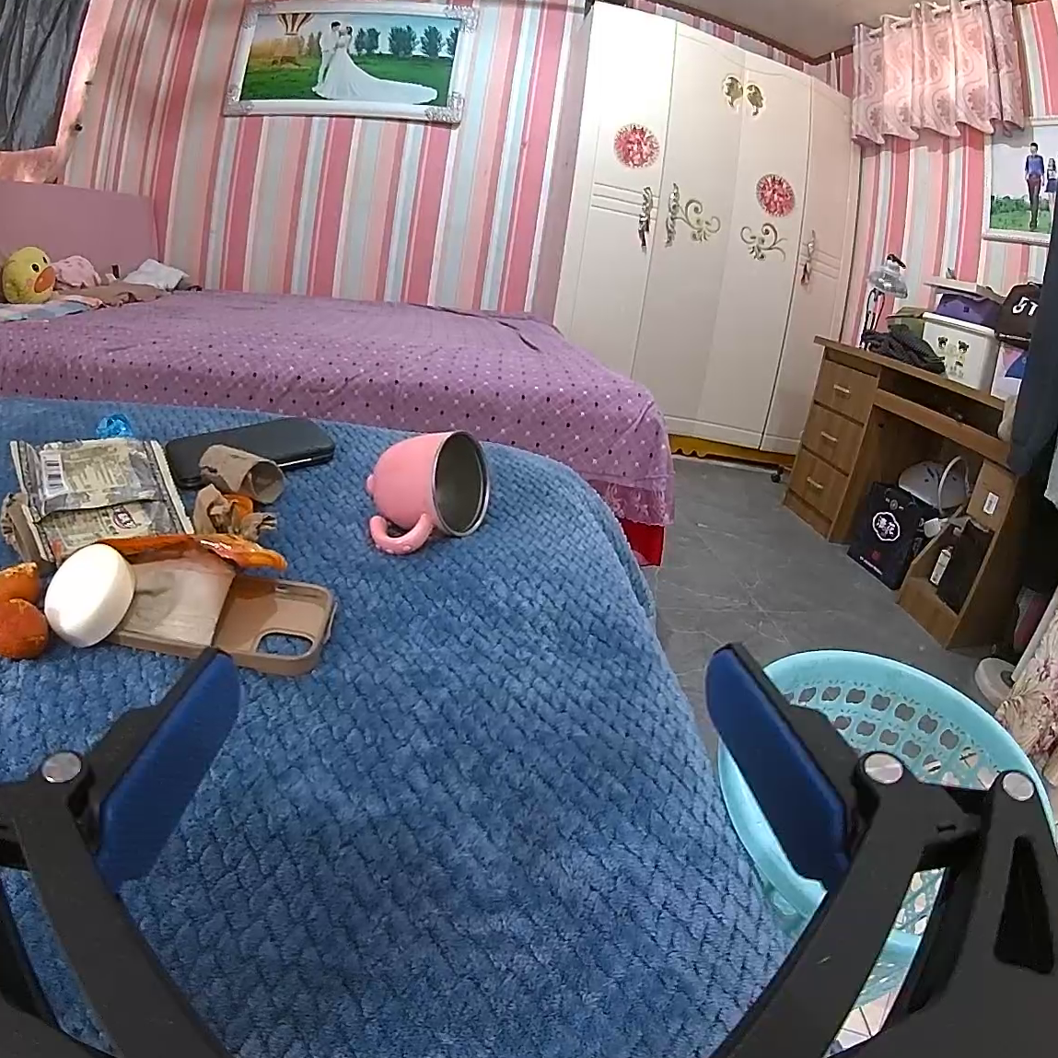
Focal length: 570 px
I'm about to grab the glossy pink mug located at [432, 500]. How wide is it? 9.5 centimeters
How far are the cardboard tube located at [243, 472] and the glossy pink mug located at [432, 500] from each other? 14.5 centimeters
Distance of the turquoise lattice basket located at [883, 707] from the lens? 30.9 centimeters
